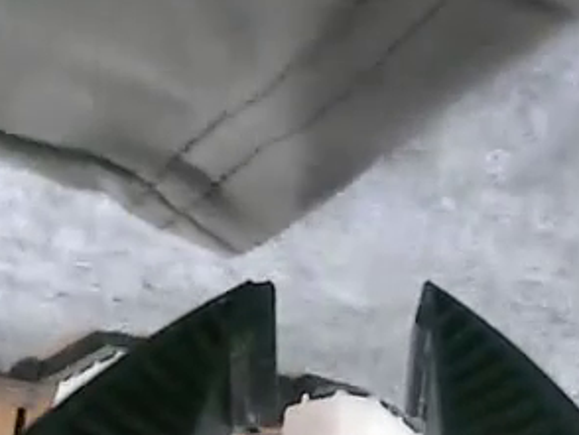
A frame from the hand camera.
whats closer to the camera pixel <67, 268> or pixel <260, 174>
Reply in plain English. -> The closer one is pixel <260, 174>.
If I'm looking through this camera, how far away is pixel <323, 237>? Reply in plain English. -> 15.1 cm, roughly.
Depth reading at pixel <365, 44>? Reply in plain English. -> It's 10.2 cm away.
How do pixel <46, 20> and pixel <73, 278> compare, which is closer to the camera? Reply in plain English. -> Pixel <46, 20> is closest.
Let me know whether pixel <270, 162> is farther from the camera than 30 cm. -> No.
